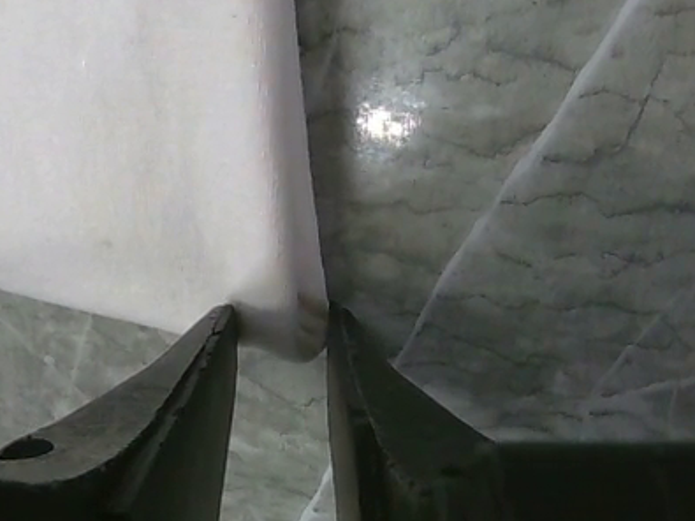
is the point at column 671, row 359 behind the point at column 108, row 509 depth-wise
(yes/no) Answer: yes
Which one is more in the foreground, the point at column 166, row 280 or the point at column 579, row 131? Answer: the point at column 579, row 131
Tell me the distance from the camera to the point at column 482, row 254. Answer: 13.1 cm
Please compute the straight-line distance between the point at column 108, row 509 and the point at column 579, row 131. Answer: 9.1 cm
